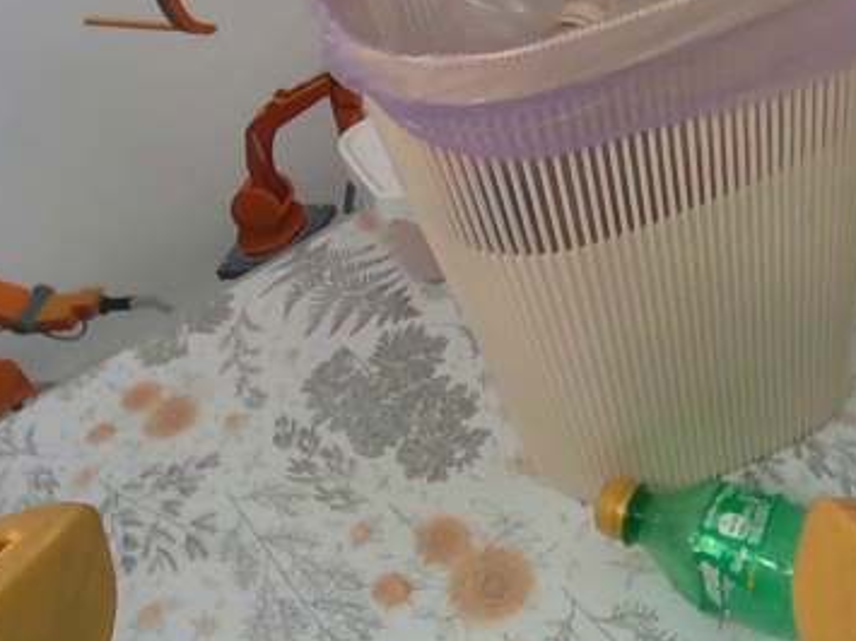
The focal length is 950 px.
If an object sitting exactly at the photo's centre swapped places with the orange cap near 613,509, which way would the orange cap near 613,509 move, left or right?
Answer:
left
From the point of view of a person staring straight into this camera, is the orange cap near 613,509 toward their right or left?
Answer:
left
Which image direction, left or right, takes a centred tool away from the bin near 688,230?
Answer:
left
